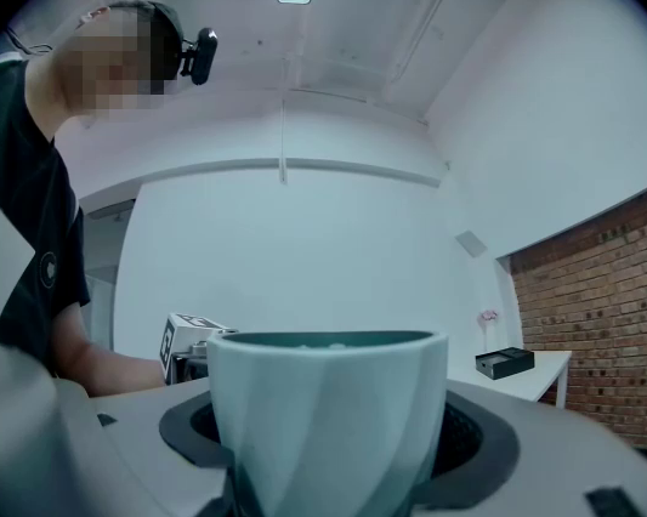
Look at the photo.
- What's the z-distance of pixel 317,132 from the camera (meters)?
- Roughly 1.210 meters.
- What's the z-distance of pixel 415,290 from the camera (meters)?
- Roughly 0.978 meters.
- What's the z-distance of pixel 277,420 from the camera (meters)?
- Roughly 0.046 meters.
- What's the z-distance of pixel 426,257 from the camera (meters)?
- Roughly 1.066 meters.
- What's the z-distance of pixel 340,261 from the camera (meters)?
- Roughly 0.957 meters.
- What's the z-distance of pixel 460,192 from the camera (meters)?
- Roughly 1.144 meters.
